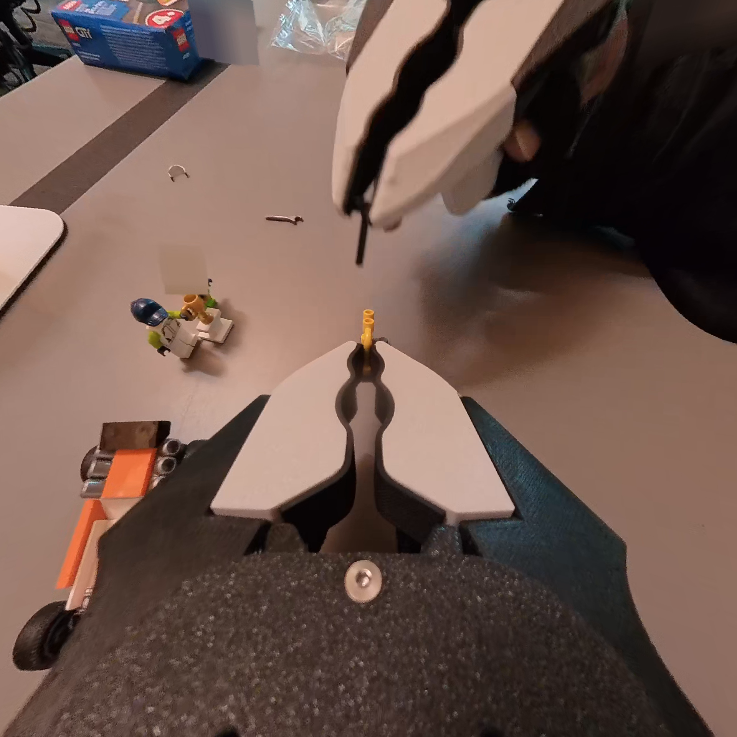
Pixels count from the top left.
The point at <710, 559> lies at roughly 14.3 cm from the camera.
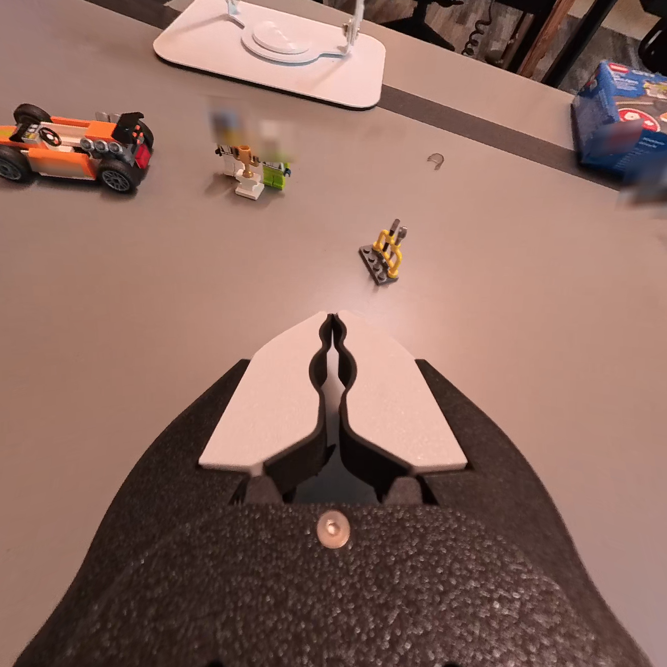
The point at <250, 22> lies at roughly 31.3 cm from the camera.
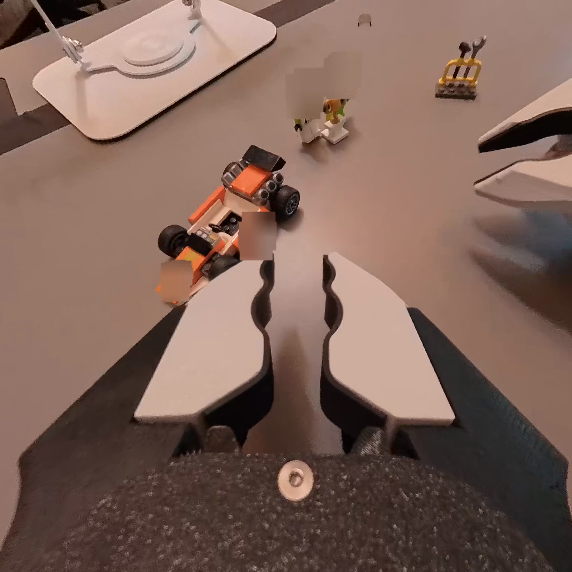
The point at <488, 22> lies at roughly 27.6 cm from the camera.
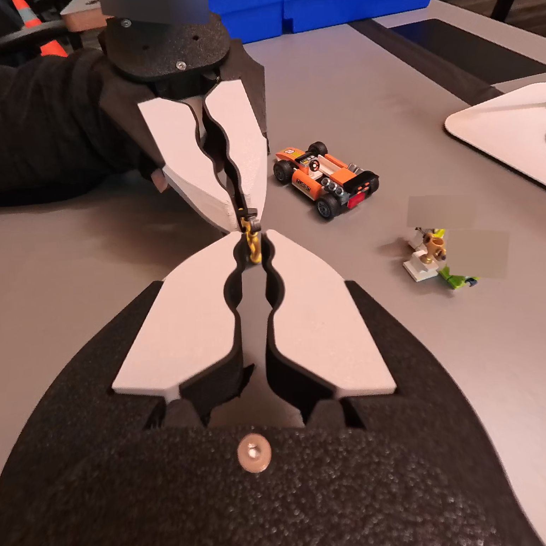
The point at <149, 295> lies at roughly 8.8 cm from the camera.
